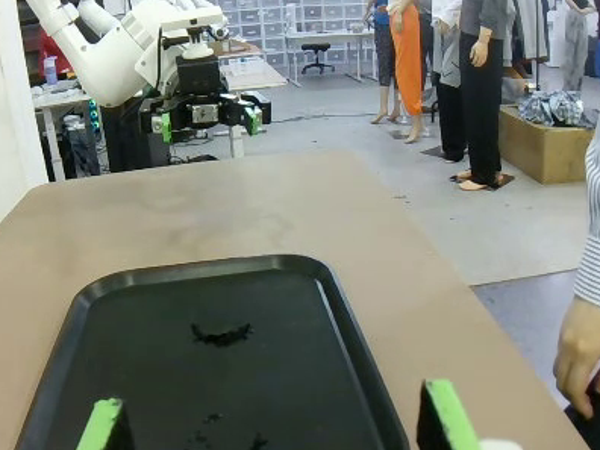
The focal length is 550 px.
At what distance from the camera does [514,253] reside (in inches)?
101.17

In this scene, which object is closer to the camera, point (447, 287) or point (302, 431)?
point (302, 431)

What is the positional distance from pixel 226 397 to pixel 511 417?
20.2 cm

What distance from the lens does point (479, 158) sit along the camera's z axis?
3.38m

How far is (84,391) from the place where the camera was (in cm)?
39.4

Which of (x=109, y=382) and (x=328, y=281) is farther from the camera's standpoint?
(x=328, y=281)

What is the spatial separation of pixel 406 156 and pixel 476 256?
162.7cm

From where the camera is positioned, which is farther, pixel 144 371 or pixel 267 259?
pixel 267 259

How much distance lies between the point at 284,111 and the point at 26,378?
16.976ft

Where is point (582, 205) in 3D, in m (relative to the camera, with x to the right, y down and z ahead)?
(1.716, -0.119, 3.051)

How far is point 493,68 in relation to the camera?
125.01 inches

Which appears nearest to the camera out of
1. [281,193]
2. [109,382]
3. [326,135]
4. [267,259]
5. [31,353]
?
[109,382]

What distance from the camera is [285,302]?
0.50 meters

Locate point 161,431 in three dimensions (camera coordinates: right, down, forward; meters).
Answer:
(-0.093, 0.143, 0.354)

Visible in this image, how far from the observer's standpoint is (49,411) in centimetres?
36.4

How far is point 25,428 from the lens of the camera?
1.096 feet

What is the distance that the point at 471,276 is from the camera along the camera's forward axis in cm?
241.1

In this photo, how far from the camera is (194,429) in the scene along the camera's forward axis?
1.165 ft

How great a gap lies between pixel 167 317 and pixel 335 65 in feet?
19.21

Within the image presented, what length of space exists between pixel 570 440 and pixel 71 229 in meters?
0.65

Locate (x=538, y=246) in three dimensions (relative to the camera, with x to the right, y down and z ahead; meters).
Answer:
(1.215, 0.103, 2.632)

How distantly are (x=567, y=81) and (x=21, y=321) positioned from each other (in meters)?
5.99

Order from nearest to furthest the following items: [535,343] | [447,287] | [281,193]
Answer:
[447,287] < [281,193] < [535,343]
